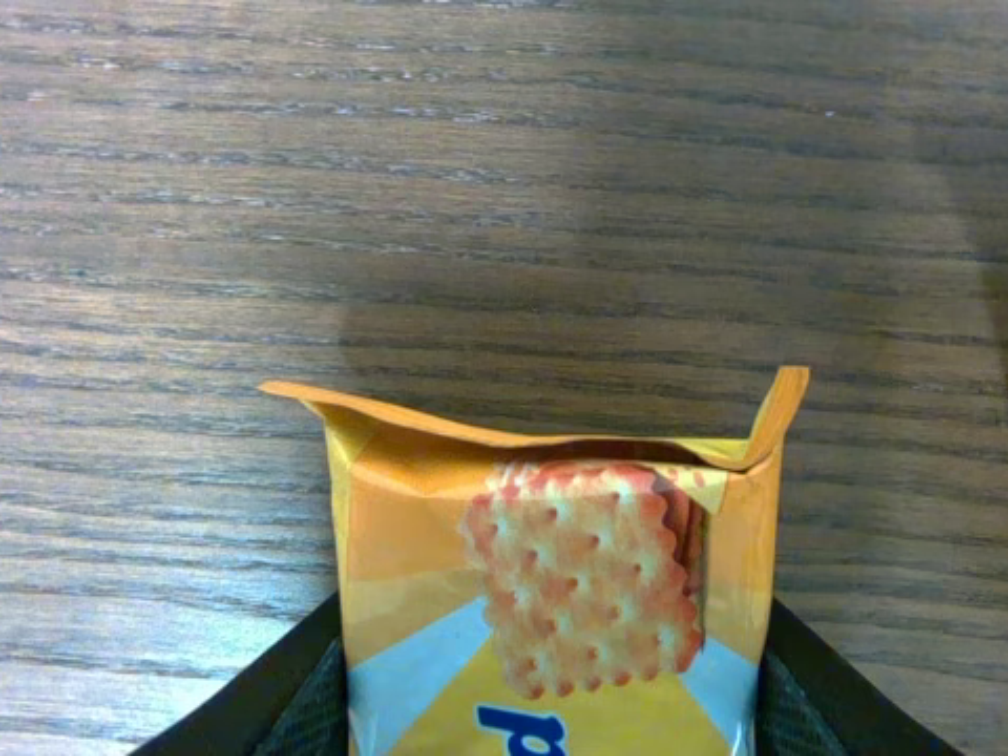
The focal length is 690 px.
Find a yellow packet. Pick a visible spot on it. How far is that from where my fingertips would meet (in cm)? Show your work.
Where the fingertips would meet: pixel (538, 620), depth ≈ 9.5 cm
Yellow packet: pixel (555, 557), depth ≈ 7.3 cm
Forward = object depth − fingertip depth = 7.3 − 9.5 = -2.2 cm
Right of the fingertips ≈ 0.2 cm
Down from the fingertips ≈ -1.5 cm
Total distance = √(forward² + right² + down²) = √((-2.2)² + 0.2² + (-1.5)²) = 2.7 cm
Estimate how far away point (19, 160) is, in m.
0.096
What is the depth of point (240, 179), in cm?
9.7
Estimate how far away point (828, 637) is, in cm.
10.0
